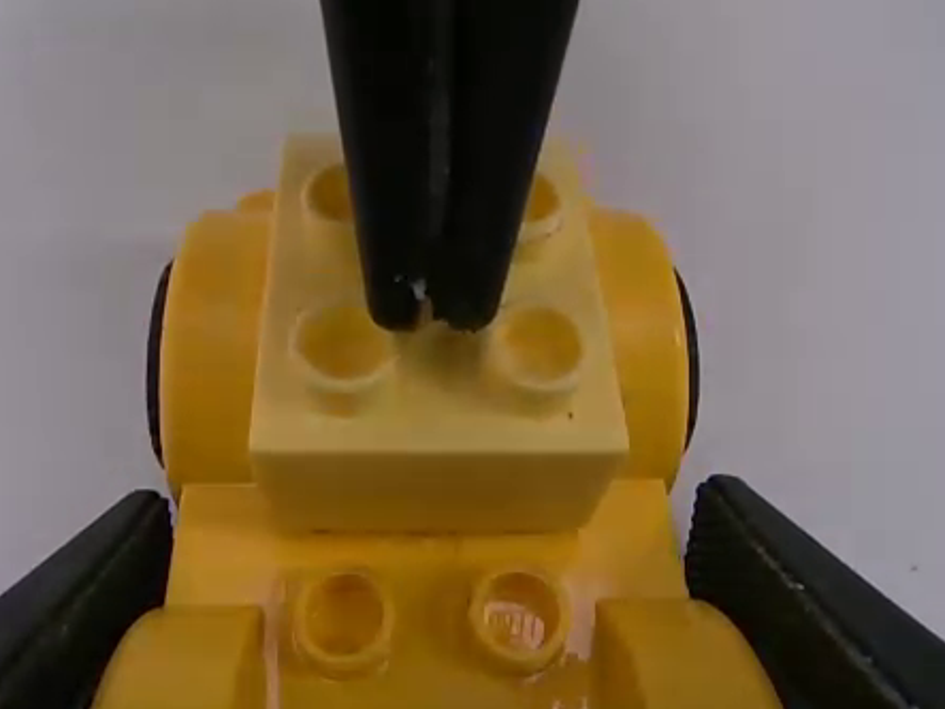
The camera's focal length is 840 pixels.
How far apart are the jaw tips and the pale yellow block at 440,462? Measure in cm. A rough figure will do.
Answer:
3 cm.
